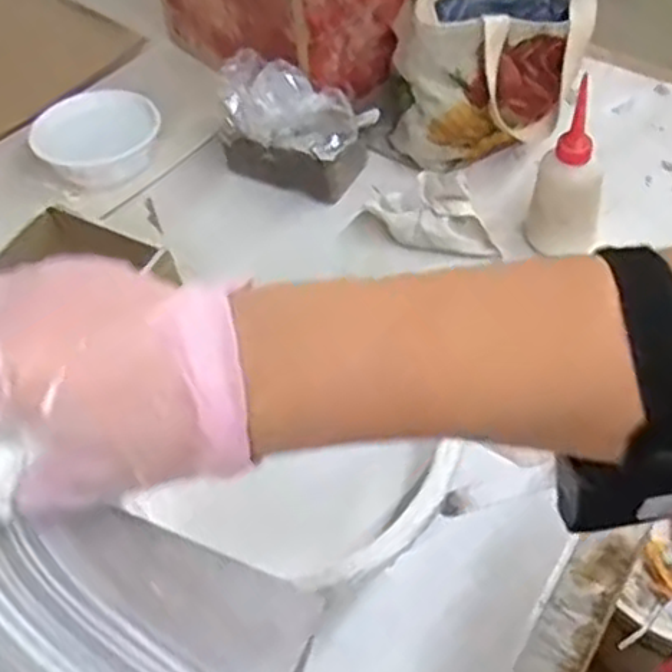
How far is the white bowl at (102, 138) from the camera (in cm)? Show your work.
Edge pixels: (27, 134), (158, 133)
Actual span ≈ 12.7 cm
Span in pixels = √((158 − 27)² + (134 − 133)²) = 131 px
Focal length ≈ 860 px
Depth = focal length × actual span ÷ span in pixels = 860 × 12.7 ÷ 131 = 83.4 cm
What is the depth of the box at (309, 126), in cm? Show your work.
Edge pixels: (221, 69), (376, 121)
Actual span ≈ 15.4 cm
Span in pixels = √((376 − 221)² + (121 − 69)²) = 163 px
Depth = focal length × actual span ÷ span in pixels = 860 × 15.4 ÷ 163 = 81.3 cm
